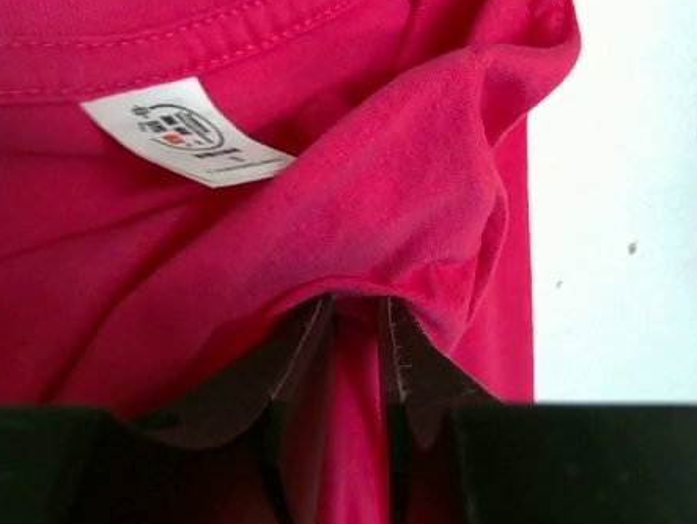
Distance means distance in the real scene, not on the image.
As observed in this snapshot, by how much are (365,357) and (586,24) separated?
0.15 m

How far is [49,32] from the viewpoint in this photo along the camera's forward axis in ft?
0.35

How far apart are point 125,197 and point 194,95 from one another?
24 millimetres

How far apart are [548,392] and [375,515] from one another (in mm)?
111

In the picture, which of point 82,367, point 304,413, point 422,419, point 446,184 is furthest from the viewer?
point 446,184

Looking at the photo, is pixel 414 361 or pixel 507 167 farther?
pixel 507 167

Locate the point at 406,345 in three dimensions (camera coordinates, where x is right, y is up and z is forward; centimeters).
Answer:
(1.0, -1.4, 10.8)

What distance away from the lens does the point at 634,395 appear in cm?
28.9

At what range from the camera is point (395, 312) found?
0.13 metres

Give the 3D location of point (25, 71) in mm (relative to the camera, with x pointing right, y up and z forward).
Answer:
(-55, 33, 107)

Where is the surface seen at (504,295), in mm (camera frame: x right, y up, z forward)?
(50, -10, 196)

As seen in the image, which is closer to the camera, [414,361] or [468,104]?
[414,361]

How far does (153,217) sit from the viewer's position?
0.12 metres

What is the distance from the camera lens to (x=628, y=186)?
248 millimetres

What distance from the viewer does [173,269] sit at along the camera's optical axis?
12.1cm

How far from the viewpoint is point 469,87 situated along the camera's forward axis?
0.14m

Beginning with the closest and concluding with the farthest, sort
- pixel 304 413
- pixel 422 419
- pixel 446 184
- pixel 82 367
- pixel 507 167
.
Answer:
pixel 422 419 < pixel 304 413 < pixel 82 367 < pixel 446 184 < pixel 507 167

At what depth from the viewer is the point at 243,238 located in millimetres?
122

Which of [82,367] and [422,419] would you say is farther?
[82,367]

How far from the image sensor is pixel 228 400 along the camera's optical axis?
0.09 m

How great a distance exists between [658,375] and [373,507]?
0.685 ft

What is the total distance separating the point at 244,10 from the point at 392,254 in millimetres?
61

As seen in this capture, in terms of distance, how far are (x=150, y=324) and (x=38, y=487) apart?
9.0 cm
